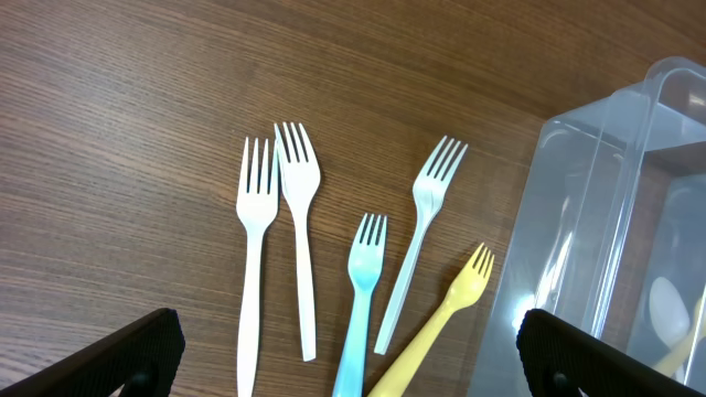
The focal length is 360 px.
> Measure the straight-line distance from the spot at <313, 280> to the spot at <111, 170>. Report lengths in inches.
5.9 inches
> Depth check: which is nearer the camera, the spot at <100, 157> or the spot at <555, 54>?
The spot at <100, 157>
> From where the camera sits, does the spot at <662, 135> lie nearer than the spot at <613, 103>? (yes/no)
No
